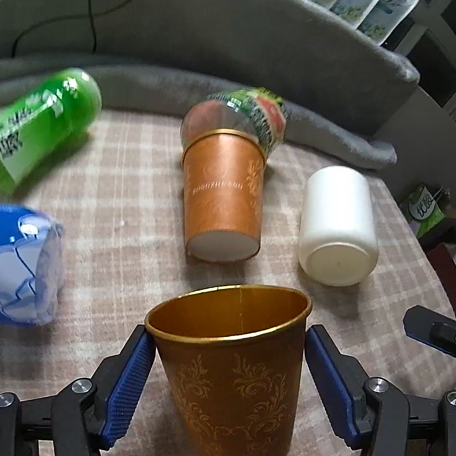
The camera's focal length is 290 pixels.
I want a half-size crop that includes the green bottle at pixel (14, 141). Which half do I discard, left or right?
right
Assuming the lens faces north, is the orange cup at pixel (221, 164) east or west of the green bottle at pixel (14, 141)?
east
